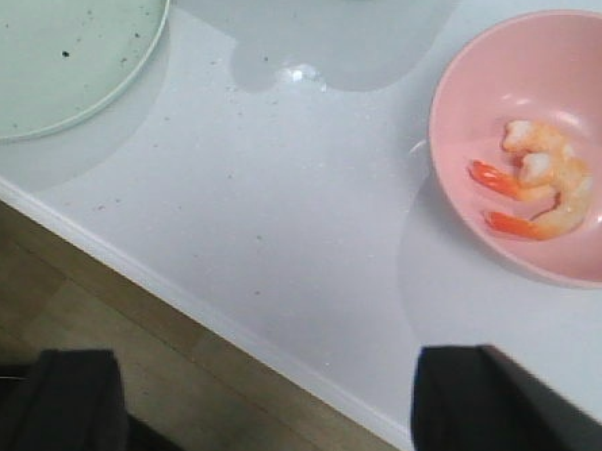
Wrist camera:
Depth of the spot at pixel <461, 439> from the viewer, in centimeters? Answer in a sentence. The range from the camera to the spot at pixel <461, 439> is 9 centimeters.
The spot at pixel <303, 33> and the spot at pixel <191, 305>: distance, in centimeters? Answer in a sentence. A string stretched from the spot at pixel <303, 33> to the spot at pixel <191, 305> would measure 17 centimeters.
Which lies at the greater depth: the spot at pixel <405, 384> or the spot at pixel <303, 33>? Answer in a sentence. In this photo, of the spot at pixel <405, 384> and the spot at pixel <303, 33>, the more distant one is the spot at pixel <303, 33>.
What's the depth of the spot at pixel <48, 76> in this frame, in centimeters? Answer in a sentence. The spot at pixel <48, 76> is at a depth of 36 centimeters.
